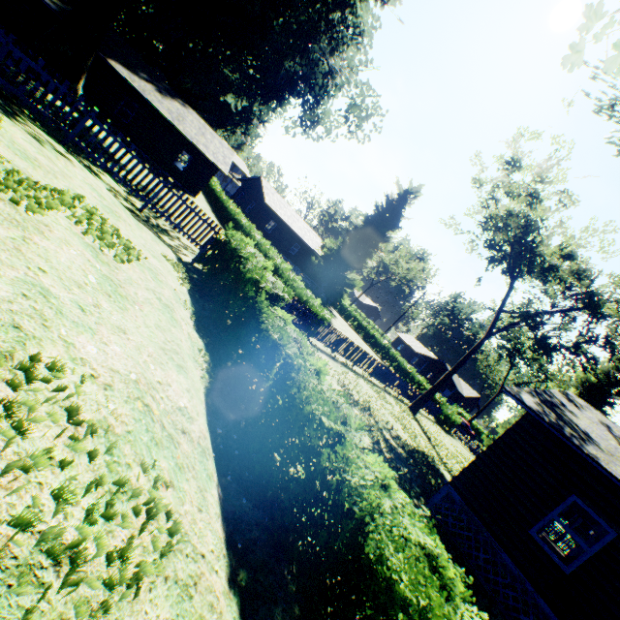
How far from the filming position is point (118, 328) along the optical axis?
3.34 metres

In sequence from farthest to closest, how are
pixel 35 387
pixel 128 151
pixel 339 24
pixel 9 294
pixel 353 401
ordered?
pixel 339 24, pixel 353 401, pixel 128 151, pixel 9 294, pixel 35 387

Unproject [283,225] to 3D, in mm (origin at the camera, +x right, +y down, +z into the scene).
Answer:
(-3489, -11100, 40594)

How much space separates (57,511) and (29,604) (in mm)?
379

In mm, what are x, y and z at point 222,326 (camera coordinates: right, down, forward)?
(-2413, 467, 8531)

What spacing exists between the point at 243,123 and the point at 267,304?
46.7 meters

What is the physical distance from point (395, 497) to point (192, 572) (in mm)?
2723

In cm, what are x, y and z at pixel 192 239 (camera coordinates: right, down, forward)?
(-443, -264, 1166)

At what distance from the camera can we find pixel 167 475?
2.85 metres

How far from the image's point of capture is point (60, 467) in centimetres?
187

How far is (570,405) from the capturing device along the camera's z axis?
11.2 metres

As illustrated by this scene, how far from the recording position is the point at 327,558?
12.1 ft

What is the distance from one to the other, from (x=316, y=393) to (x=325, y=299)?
45.9 m

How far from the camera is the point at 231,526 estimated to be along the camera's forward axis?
160 inches

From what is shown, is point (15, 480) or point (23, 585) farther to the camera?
point (15, 480)

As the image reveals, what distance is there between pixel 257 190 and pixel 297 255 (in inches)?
398

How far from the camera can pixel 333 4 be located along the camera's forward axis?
15.0 m

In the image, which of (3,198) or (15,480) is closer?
(15,480)

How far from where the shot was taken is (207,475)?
13.2ft

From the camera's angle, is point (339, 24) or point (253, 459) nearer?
point (253, 459)

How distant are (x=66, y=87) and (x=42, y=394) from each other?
10.1 m

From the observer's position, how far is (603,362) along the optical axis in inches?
1102

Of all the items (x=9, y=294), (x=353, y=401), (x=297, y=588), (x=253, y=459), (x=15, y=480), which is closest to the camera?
(x=15, y=480)
